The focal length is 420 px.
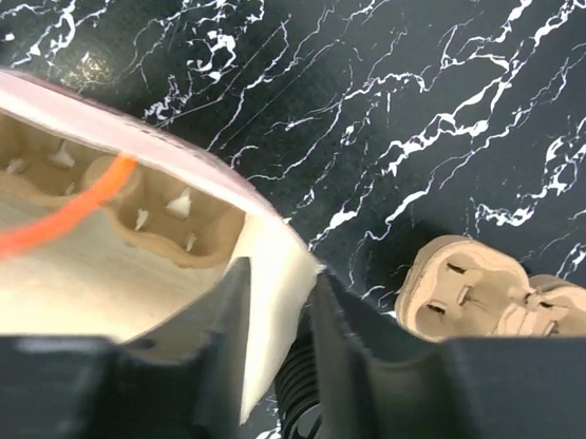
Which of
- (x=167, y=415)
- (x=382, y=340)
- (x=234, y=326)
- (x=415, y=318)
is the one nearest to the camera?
(x=167, y=415)

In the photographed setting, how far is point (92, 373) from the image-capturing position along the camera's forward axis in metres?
0.03

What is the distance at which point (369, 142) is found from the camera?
1.290ft

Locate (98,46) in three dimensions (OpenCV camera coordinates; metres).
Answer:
(-0.163, -0.145, 0.339)

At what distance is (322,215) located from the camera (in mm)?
400

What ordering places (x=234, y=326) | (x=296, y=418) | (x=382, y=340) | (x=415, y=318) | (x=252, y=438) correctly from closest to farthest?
1. (x=382, y=340)
2. (x=234, y=326)
3. (x=296, y=418)
4. (x=415, y=318)
5. (x=252, y=438)

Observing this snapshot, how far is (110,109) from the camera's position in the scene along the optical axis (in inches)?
13.79

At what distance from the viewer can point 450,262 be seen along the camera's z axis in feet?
1.30

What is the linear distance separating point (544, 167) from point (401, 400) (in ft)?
1.51

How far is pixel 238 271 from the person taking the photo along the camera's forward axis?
0.416 feet

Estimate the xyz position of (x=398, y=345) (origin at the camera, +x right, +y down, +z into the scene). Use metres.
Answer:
(0.019, 0.022, 0.073)

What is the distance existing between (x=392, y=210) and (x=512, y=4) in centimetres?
22.5

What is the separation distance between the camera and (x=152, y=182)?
0.34m

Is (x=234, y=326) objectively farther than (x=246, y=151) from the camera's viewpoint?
No

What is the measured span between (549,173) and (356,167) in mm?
209

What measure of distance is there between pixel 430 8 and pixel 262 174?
21.7 centimetres

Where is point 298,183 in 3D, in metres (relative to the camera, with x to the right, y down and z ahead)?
(0.005, -0.034, 0.390)

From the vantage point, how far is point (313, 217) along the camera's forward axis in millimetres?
399

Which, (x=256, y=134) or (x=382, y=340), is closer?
(x=382, y=340)

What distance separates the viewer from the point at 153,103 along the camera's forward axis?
355 millimetres

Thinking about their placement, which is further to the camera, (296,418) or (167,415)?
(296,418)

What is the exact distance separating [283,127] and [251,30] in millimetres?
88

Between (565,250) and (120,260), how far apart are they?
45.5 centimetres
